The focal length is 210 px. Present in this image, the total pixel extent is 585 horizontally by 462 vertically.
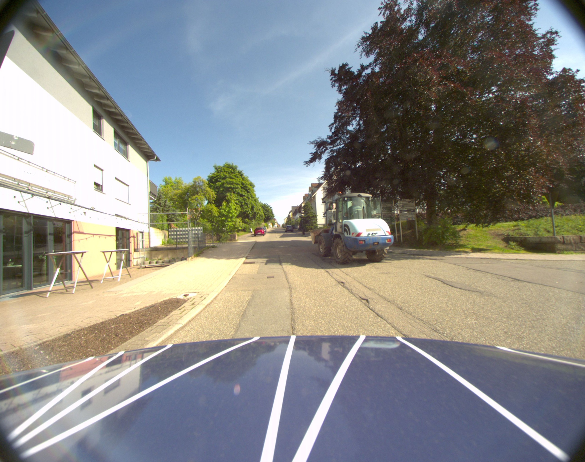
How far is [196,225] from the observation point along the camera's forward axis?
24821 mm

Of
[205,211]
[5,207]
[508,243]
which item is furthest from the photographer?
[205,211]

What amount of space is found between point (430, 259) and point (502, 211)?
363 centimetres

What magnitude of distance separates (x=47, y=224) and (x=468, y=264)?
1588 centimetres

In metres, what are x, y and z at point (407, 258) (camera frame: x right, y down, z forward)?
(5.27, 1.17, 9.52)

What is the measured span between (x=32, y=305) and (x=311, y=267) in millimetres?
7902

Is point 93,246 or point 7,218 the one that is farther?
point 93,246

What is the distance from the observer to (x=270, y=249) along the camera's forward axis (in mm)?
14935

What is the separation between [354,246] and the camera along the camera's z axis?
669 centimetres

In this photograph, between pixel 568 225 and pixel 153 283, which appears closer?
pixel 153 283

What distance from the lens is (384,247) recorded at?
6682 mm

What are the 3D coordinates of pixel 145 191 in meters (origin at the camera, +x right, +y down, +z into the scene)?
(-11.60, -3.27, 16.07)

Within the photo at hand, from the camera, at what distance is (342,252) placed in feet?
25.4

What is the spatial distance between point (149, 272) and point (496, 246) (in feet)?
59.5

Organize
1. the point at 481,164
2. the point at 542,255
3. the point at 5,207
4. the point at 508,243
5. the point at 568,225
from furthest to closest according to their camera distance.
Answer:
1. the point at 568,225
2. the point at 508,243
3. the point at 542,255
4. the point at 481,164
5. the point at 5,207

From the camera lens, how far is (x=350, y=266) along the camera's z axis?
7.12 metres

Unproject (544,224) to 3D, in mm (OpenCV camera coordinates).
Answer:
(15365, -550, 12611)

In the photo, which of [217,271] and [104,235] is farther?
[104,235]

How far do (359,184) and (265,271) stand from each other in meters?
9.33

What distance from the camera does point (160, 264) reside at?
12047 mm

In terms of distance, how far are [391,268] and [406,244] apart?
5921 mm

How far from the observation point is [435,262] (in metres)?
8.49

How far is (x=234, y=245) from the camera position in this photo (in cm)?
1799
